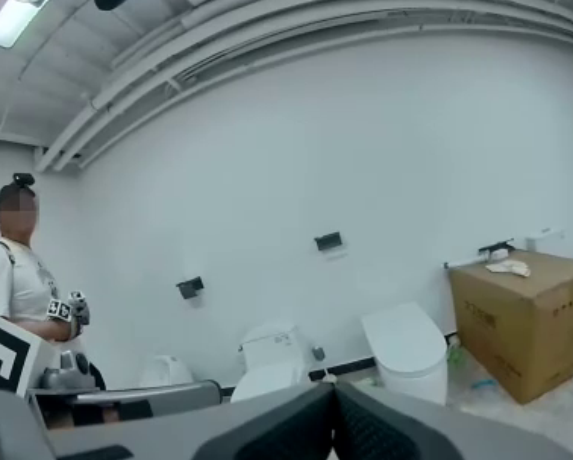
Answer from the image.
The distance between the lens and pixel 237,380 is 70.3 in.
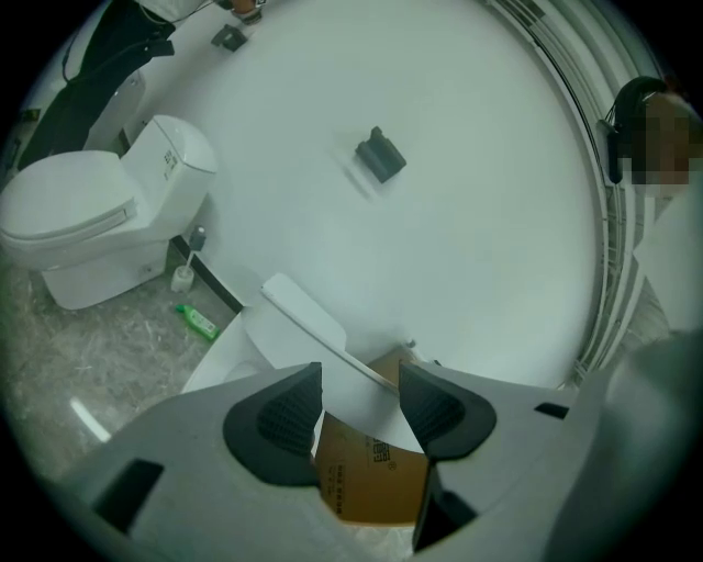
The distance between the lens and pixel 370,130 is 20.2 in.
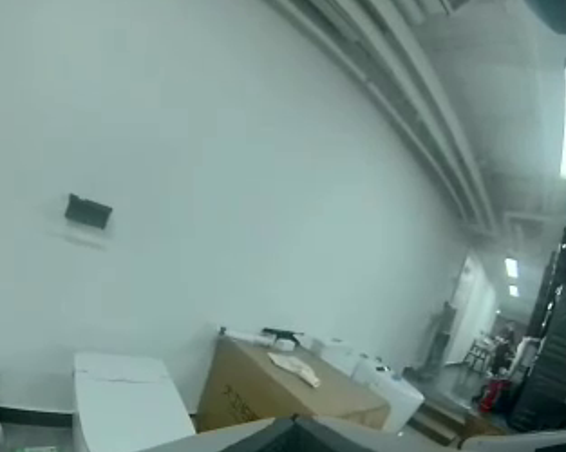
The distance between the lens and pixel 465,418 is 84.3 in.
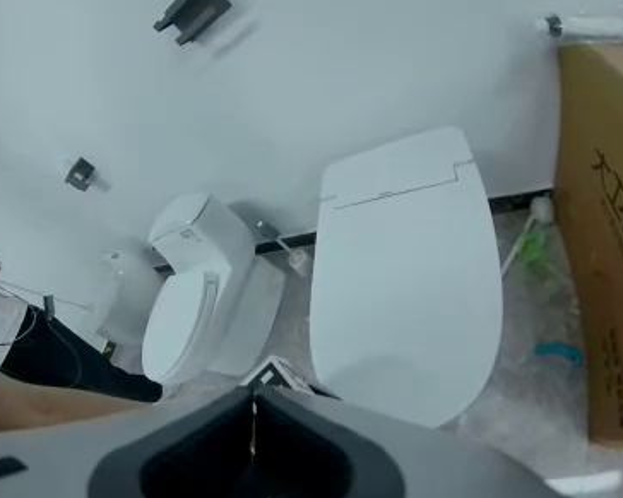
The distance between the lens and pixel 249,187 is 43.0 in.
